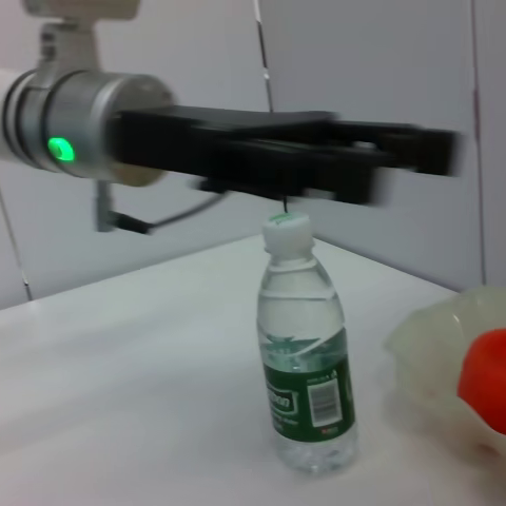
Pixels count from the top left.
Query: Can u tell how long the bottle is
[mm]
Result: 182 millimetres.
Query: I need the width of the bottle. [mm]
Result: 57 millimetres.
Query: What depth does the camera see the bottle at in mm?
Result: 411 millimetres.
